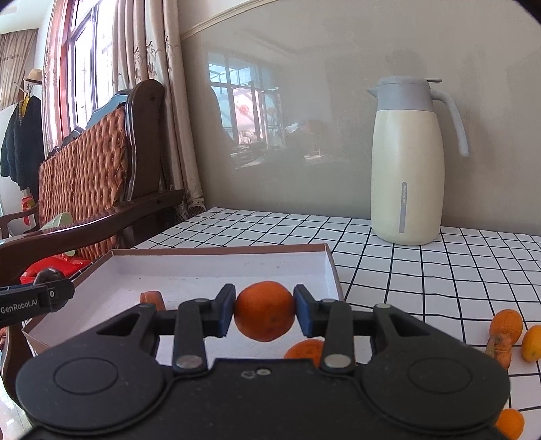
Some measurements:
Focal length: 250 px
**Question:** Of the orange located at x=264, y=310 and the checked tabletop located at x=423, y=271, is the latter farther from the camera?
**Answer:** yes

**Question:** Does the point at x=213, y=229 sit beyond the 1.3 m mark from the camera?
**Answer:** no

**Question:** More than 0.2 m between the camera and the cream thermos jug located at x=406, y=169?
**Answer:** yes

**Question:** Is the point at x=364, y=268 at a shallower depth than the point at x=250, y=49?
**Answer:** yes

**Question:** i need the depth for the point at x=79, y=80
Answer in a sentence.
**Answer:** The range from the camera to the point at x=79, y=80 is 1.303 m.

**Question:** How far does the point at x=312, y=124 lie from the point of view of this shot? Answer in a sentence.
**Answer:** From the lens, the point at x=312, y=124 is about 0.515 m away.

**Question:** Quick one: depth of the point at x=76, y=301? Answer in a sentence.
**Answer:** The camera is separated from the point at x=76, y=301 by 0.261 m.

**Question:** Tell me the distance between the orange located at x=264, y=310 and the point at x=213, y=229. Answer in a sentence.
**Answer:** From the orange located at x=264, y=310 to the point at x=213, y=229 it is 0.431 m.

